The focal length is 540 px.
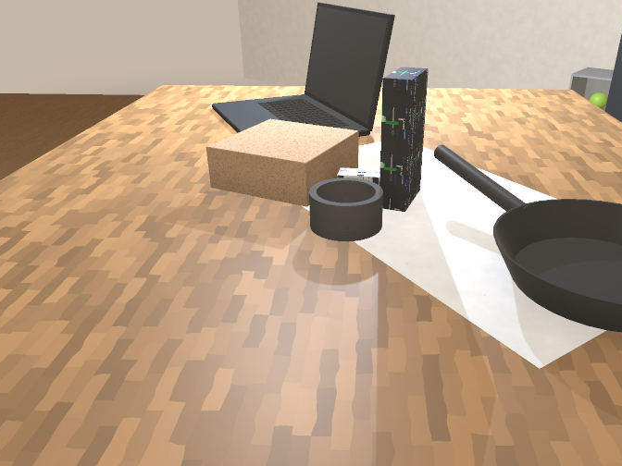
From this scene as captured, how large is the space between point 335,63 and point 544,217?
69.3 cm

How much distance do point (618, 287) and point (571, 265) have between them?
0.183 ft

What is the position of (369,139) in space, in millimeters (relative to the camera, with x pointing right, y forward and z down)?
(115, 1053, -183)

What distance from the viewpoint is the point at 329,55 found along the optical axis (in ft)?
4.014

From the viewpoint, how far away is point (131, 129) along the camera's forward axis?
44.90 inches

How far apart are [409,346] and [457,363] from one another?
46 mm

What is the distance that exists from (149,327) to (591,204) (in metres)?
0.531

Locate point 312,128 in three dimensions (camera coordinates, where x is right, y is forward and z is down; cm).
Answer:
(0.3, 89.2, -17.2)

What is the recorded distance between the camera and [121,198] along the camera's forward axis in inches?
32.08

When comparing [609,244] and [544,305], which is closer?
[544,305]

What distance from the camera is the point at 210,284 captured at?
59.3cm

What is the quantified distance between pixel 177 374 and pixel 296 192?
361 mm

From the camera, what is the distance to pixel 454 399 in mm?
424

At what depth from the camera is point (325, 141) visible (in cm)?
82.7

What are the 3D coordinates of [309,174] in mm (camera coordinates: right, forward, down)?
(-2, 755, -82)

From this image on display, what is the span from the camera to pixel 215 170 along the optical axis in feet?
2.703

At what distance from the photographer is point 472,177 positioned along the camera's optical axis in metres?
0.707

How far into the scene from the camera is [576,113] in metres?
1.201

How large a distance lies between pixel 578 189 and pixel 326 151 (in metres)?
0.390
